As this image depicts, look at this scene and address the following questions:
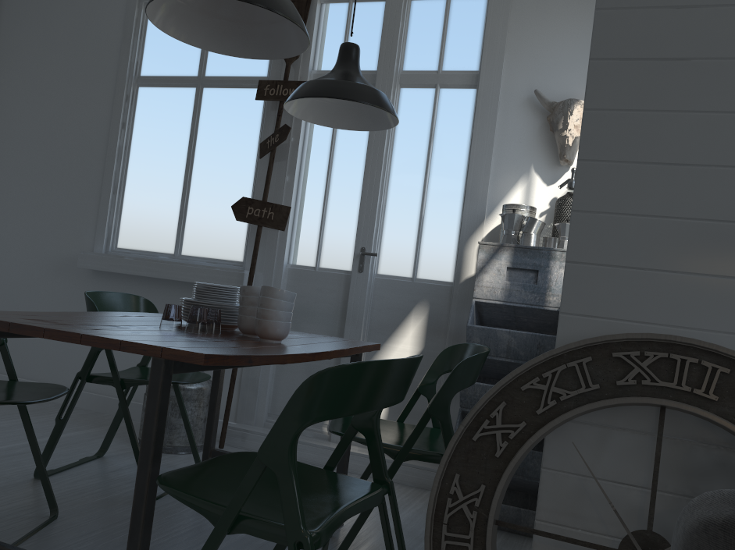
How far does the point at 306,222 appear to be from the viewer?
4.97 m

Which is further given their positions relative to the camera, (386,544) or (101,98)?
(101,98)

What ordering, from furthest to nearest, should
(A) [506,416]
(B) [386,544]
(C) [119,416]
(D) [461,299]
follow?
(D) [461,299] → (C) [119,416] → (B) [386,544] → (A) [506,416]

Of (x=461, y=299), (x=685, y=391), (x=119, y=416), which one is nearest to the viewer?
(x=685, y=391)

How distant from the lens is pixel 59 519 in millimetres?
3040

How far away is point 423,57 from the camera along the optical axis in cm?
475

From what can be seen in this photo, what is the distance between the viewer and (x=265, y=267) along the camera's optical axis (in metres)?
4.96

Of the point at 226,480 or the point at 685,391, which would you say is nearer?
the point at 685,391

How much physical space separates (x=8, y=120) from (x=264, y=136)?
98.7 inches

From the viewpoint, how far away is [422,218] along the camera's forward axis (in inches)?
183

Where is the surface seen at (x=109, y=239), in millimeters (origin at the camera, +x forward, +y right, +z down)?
(5508, -2046, -285)

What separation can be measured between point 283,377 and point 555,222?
2.15 m

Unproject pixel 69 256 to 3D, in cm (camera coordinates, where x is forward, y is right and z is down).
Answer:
(561, -241, -15)

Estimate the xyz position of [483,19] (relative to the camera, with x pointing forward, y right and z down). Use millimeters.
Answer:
(4622, 776, -1707)

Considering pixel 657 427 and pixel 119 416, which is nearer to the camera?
pixel 657 427

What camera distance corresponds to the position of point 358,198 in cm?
484

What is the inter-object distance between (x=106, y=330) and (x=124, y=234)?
11.3 ft

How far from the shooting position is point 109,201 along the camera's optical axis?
5.50m

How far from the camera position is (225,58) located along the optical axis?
5.31m

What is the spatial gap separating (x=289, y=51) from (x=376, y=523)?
7.62 feet

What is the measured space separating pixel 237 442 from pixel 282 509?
3.28 meters

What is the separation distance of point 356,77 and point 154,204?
239 centimetres

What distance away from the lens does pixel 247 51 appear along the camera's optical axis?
3.10m
